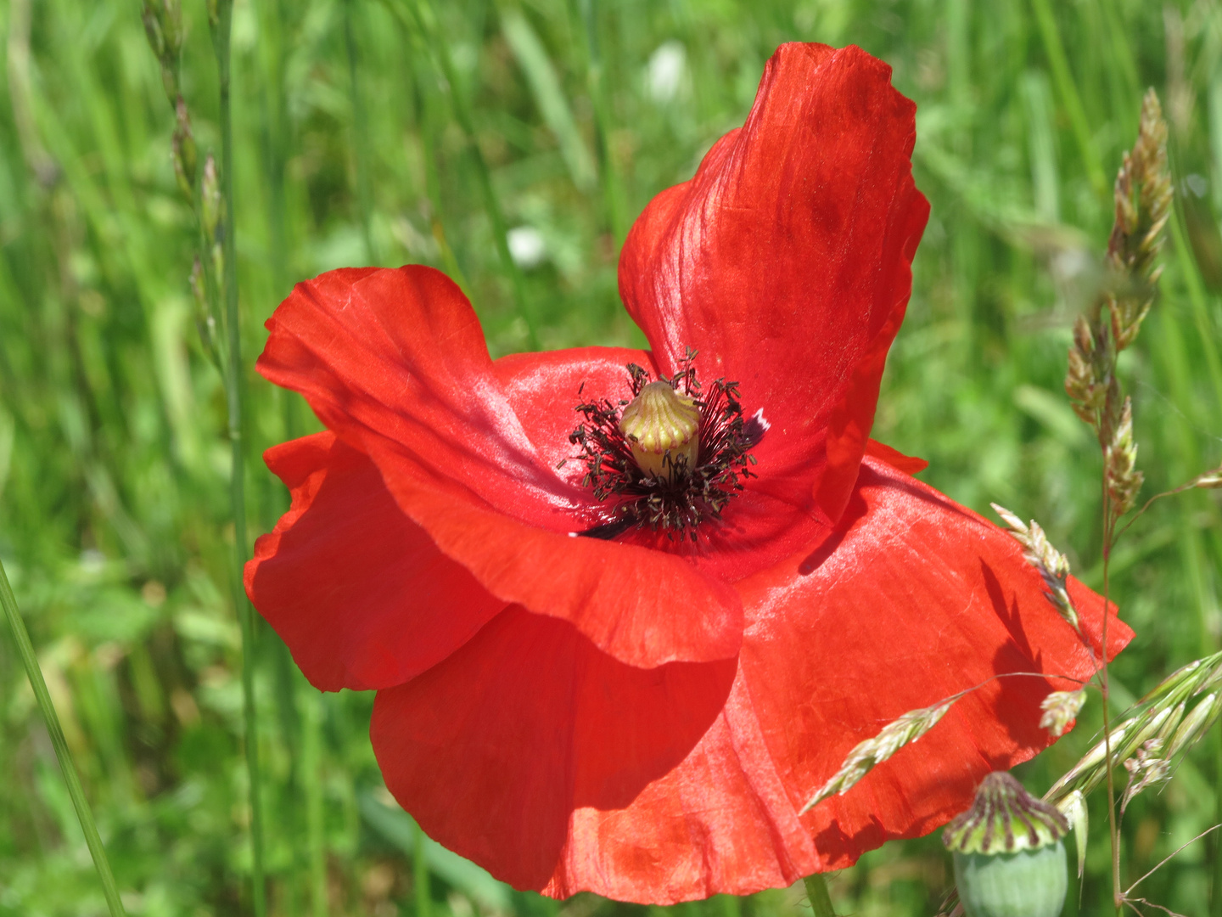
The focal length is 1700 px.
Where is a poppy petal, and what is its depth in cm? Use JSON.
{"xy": [750, 722], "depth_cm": 14.2}
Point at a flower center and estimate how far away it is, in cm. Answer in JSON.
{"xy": [666, 453], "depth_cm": 17.3}
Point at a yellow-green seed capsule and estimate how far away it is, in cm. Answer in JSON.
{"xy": [663, 430], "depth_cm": 16.6}
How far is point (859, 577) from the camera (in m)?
0.147
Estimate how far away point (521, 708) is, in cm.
14.6
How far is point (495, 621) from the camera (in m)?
0.150
